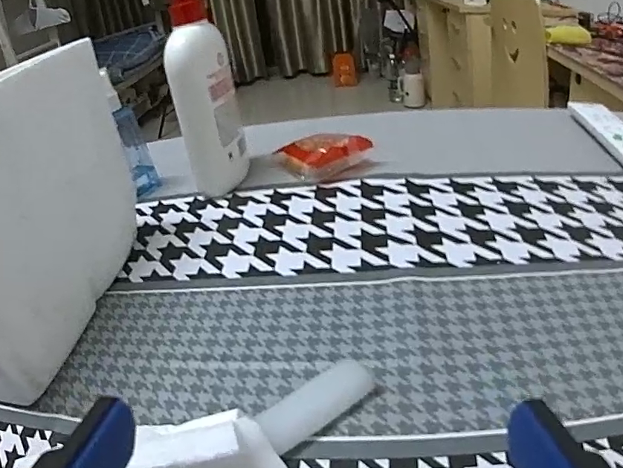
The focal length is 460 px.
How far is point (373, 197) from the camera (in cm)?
33.9
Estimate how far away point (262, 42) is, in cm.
351.5
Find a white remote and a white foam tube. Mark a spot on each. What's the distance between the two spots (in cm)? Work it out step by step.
White remote: pixel (610, 132), depth ≈ 35.9 cm
White foam tube: pixel (321, 400), depth ≈ 18.9 cm
Offset across the image ≈ 33.6 cm
Depth offset = 35.9 - 18.9 = 17.0 cm
Straight-line distance = √(offset across the image² + depth offset²) = √(33.6² + 17.0²) = 37.7 cm
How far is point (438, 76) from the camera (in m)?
2.358
